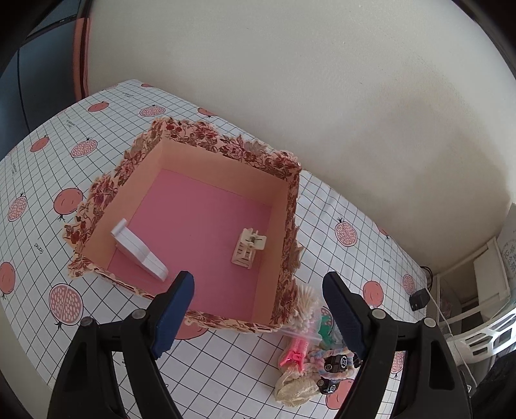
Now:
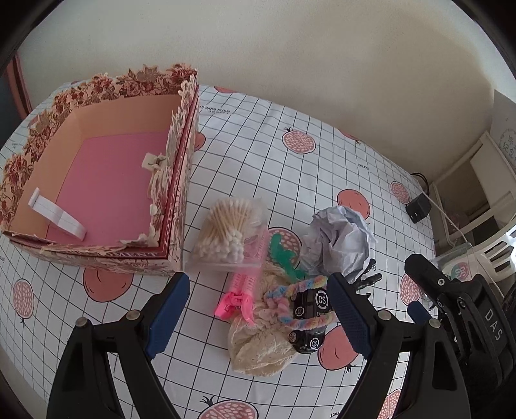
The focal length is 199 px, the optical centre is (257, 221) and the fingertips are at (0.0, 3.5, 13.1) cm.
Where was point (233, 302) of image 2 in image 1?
[294, 357]
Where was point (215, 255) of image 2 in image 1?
[288, 326]
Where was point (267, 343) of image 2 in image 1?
[305, 385]
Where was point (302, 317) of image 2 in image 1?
[330, 371]
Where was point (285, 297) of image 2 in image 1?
[322, 358]
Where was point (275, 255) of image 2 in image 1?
[320, 328]
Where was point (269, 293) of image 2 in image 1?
[313, 354]
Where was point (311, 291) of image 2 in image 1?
[339, 356]
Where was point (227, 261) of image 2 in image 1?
[293, 330]
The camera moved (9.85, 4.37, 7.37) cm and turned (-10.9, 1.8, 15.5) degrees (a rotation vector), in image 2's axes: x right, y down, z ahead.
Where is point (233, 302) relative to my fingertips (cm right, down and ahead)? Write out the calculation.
In image 1: (294, 357)
Lens distortion: too large to triangulate
Depth by eye ≈ 15.9 cm
Right of the camera ≈ -2.0 cm
Down from the camera ≈ 6.9 cm
Offset = (right, down, depth) − fingertips = (-2.0, 6.9, 15.9) − (0.0, 3.5, 13.1) = (-2.0, 3.4, 2.8) cm
Between the fingers? no
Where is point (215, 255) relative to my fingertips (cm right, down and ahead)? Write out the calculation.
In image 1: (288, 326)
Lens distortion: too large to triangulate
Depth by eye ≈ 18.0 cm
Right of the camera = (x − centre x) × depth ÷ focal length = (215 − 257) × 18.0 ÷ 199 = -3.8 cm
Down from the camera = (y − centre y) × depth ÷ focal length = (255 − 221) × 18.0 ÷ 199 = 3.1 cm
Offset = (right, down, depth) − fingertips = (-3.8, 3.1, 18.0) − (0.0, 3.5, 13.1) = (-3.8, -0.4, 4.9) cm
Between the fingers? no
